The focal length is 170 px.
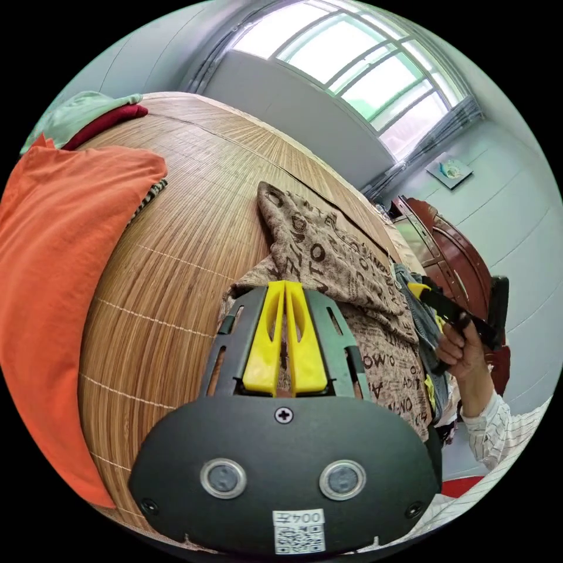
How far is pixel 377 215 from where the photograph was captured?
5.270ft

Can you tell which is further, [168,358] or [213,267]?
[213,267]

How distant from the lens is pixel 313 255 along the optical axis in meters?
0.316

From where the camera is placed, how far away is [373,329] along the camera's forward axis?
365 mm

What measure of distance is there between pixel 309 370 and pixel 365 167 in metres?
3.005

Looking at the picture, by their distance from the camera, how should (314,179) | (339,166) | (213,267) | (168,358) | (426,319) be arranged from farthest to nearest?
(339,166)
(314,179)
(426,319)
(213,267)
(168,358)

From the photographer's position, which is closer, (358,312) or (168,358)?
(168,358)

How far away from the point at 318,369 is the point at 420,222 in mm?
2444

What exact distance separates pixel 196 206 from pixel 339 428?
0.321 meters

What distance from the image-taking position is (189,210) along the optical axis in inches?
9.10

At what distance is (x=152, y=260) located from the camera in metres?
0.167

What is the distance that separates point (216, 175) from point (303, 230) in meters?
0.241

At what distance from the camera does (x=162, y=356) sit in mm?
131

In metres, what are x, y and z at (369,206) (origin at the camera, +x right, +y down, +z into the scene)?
(0.948, -0.883, 1.548)

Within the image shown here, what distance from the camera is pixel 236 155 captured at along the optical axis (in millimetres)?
414

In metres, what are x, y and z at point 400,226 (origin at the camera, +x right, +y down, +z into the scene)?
(1.577, -0.806, 1.808)

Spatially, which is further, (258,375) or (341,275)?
(341,275)

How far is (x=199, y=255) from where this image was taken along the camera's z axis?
20.9cm

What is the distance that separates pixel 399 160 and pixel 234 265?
10.390 feet

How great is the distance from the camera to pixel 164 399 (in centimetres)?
11.2

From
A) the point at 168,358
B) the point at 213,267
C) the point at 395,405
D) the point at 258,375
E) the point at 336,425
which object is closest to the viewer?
the point at 336,425

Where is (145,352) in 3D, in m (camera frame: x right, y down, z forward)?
(-0.137, 0.065, 0.122)

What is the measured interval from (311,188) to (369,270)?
412mm
